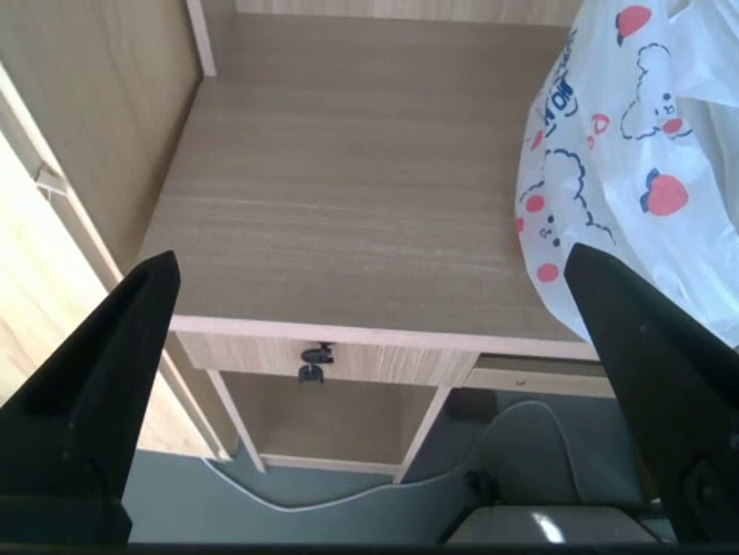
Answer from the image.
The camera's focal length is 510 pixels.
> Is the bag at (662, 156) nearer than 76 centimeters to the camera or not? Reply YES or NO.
YES
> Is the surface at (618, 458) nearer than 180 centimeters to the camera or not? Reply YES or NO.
YES
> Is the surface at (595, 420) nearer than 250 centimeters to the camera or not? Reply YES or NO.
YES
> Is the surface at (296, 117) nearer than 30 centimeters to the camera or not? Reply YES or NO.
NO
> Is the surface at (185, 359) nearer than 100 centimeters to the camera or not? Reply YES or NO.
YES
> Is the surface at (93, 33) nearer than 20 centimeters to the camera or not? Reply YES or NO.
NO
